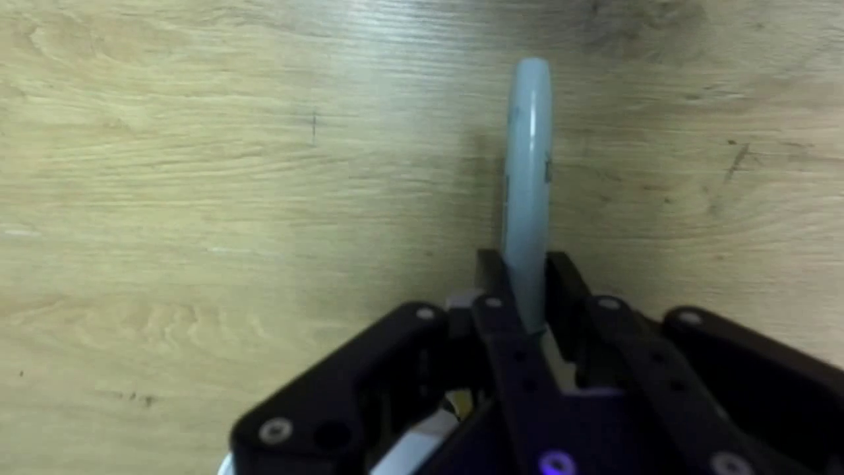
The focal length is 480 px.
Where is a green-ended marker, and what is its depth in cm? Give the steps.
Pixel: (529, 185)
Edge pixels: (505, 195), (548, 196)
Size in pixels = √((548 - 505)² + (196 - 195)²) = 43 px
Physical size ≈ 1.4 cm
Distance = focal length × physical size / size in pixels = 480 × 1.4 / 43 = 15.6 cm
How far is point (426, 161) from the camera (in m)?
0.28
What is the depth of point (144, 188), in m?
0.28
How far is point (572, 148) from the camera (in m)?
0.27
